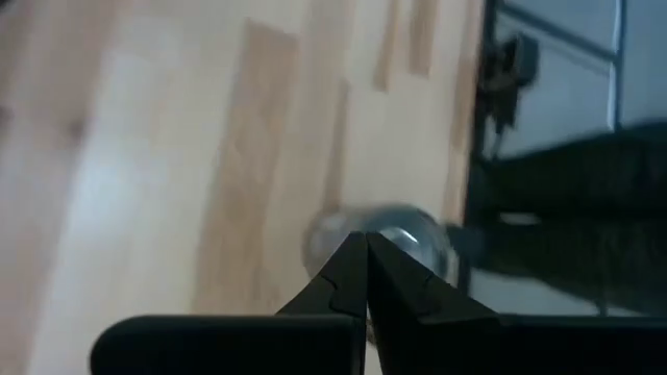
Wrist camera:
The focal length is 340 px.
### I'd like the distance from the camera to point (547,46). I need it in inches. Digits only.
63.5

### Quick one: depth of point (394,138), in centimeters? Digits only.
31.7

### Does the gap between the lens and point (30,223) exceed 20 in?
no

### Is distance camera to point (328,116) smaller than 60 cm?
yes

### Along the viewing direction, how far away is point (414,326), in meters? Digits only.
0.059

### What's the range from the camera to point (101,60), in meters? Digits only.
0.245

